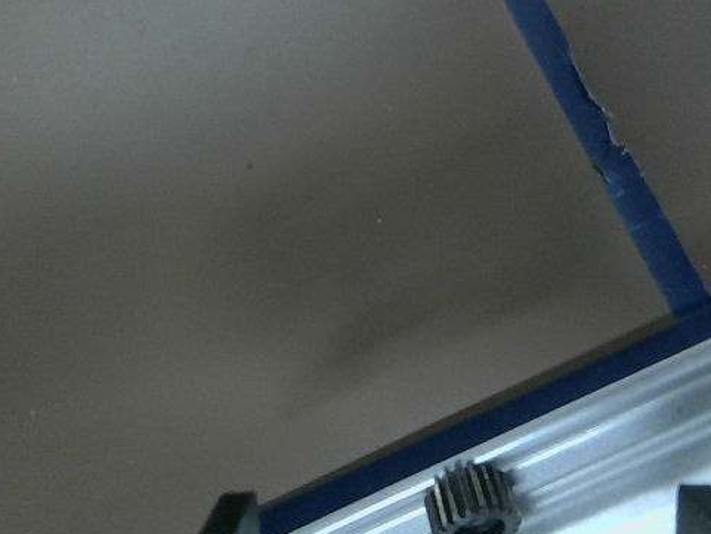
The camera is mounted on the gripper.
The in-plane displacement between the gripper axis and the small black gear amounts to 0.2 cm right and 0.1 cm up.
